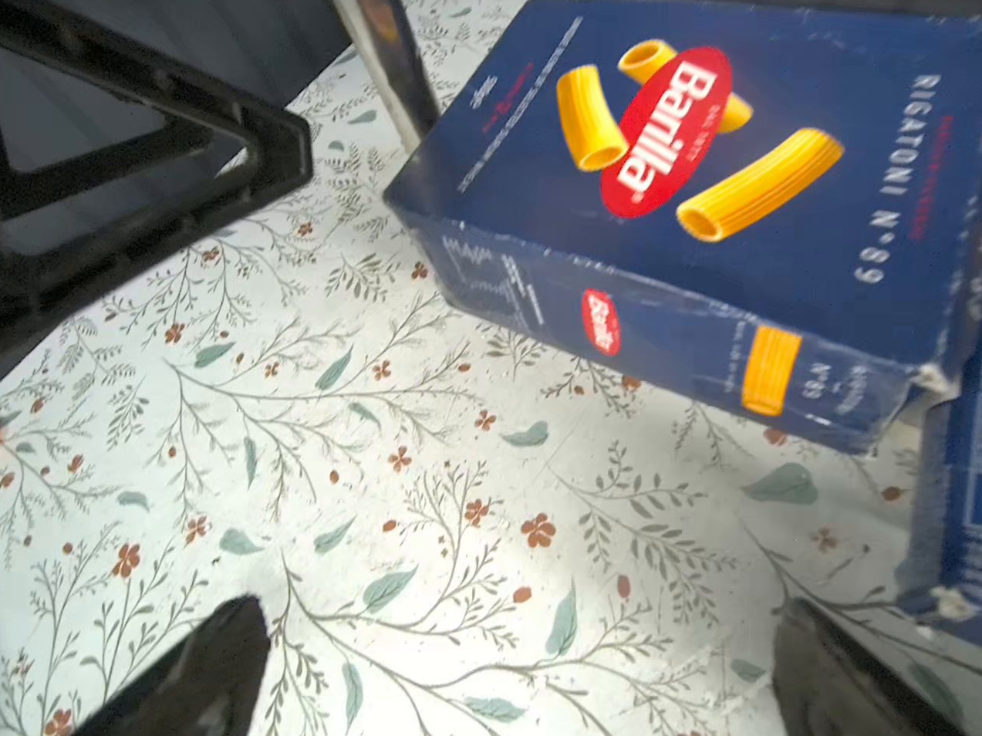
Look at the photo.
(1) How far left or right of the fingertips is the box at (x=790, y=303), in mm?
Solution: right: 80 mm
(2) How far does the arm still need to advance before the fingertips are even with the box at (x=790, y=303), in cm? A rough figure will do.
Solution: 8 cm
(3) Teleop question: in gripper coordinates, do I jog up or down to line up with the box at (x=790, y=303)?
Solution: up
